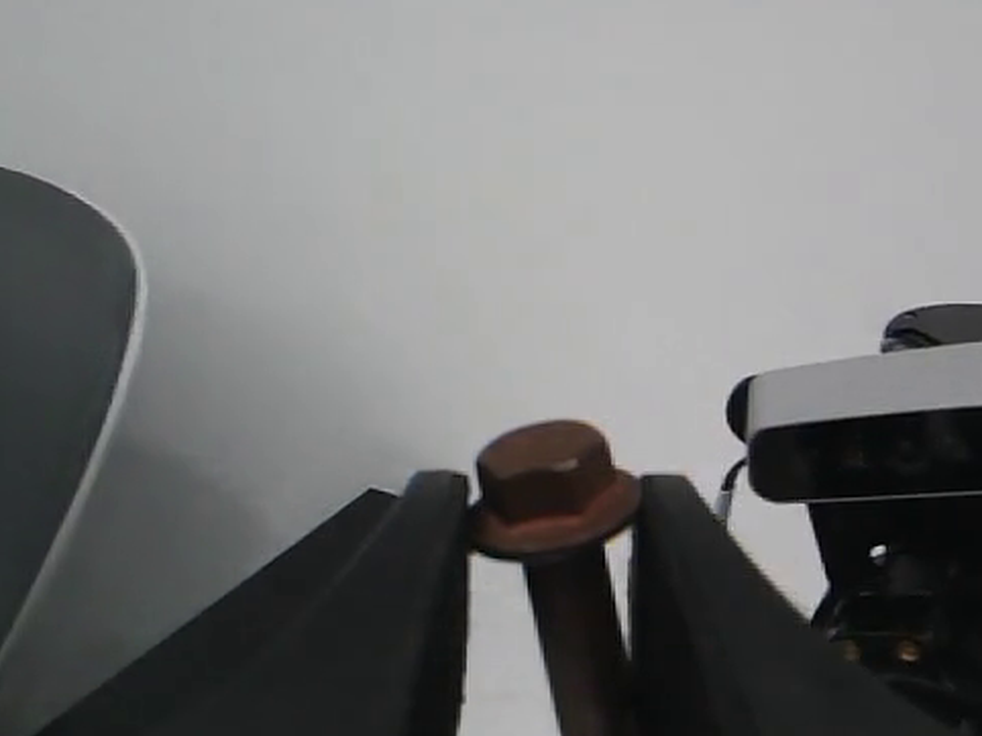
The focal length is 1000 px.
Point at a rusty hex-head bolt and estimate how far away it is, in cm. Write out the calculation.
Position in the image: (555, 490)
Opposite edges: (481, 502), (622, 472)
Span in pixels = √((622 - 481)² + (502 - 472)²) = 144 px
Physical span ≈ 1.6 cm
Distance = focal length · physical span / span in pixels = 1000 · 1.6 / 144 = 11.1 cm
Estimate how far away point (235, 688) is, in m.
0.073
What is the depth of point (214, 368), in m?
0.821
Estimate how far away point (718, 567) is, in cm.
9.2
